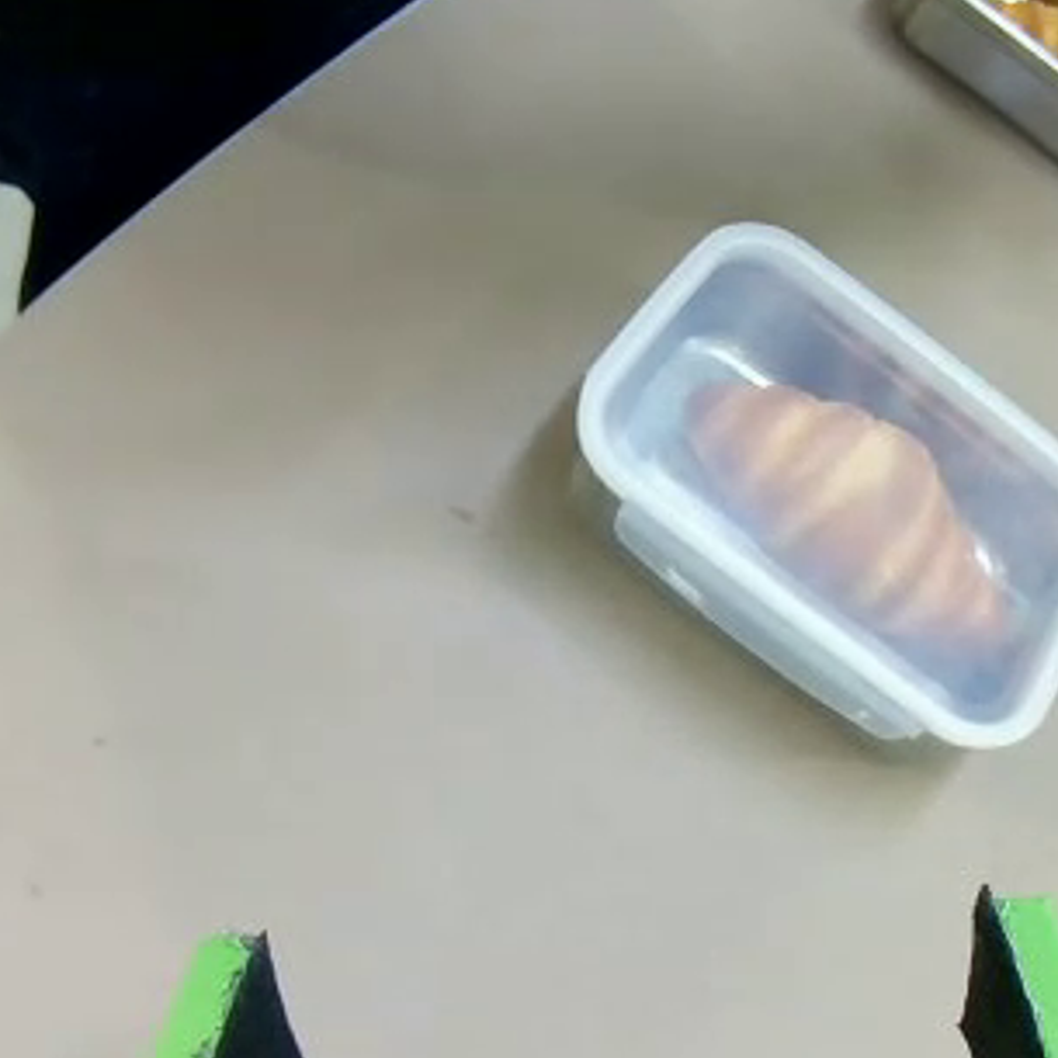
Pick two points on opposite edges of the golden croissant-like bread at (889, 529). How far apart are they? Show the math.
Physical span ~ 13.9 cm
Endpoints: (695, 396), (1004, 608)
Span in pixels = sqrt((1004 - 695)**2 + (608 - 396)**2) = 375 px
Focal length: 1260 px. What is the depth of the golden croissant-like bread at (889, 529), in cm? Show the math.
Distance from the camera = focal length * physical span / span in pixels = 1260 * 13.9 / 375 = 46.7 cm
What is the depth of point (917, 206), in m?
0.56
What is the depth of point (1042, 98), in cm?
57.3
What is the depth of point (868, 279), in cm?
53.5
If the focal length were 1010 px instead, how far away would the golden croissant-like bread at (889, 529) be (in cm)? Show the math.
Distance from the camera = focal length * physical span / span in pixels = 1010 * 13.9 / 375 = 37.4 cm
